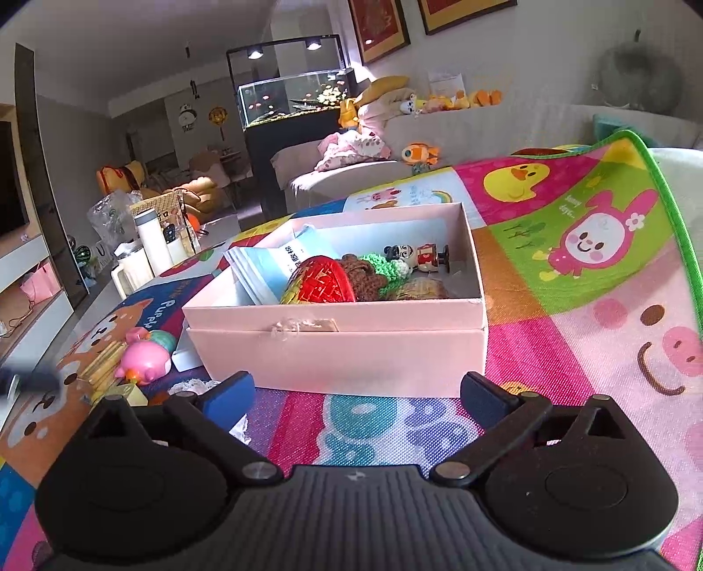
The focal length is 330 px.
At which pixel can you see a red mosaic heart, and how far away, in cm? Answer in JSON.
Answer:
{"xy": [319, 281], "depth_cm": 20.3}

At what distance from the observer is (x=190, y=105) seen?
4.158 m

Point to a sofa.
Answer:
(352,171)

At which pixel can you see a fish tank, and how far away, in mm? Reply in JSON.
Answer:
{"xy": [290, 99], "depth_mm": 2210}

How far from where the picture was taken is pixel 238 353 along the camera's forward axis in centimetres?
20.7

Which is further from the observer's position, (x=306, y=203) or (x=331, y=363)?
(x=306, y=203)

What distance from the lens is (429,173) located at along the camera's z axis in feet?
1.778

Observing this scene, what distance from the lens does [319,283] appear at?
0.666ft

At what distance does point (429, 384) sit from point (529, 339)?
3.55 inches

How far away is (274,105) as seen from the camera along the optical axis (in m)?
2.179

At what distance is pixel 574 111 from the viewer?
73.6cm

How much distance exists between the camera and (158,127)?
13.644 feet

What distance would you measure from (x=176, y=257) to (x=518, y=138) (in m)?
1.209

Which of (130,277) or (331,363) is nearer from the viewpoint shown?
(331,363)

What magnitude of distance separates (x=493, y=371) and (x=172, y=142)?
19.081 feet

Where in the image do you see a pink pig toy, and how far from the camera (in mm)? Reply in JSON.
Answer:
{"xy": [143, 360], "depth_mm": 234}

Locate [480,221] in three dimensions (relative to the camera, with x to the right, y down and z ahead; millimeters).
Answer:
(162, -97, 395)

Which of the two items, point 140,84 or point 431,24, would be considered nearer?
point 431,24

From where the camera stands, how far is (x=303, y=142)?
2.191 metres

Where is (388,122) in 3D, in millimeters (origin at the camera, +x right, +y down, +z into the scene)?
(201, -1059, 1785)

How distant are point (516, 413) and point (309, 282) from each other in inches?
6.04

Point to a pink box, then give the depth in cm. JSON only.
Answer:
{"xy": [338, 347], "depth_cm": 18.1}
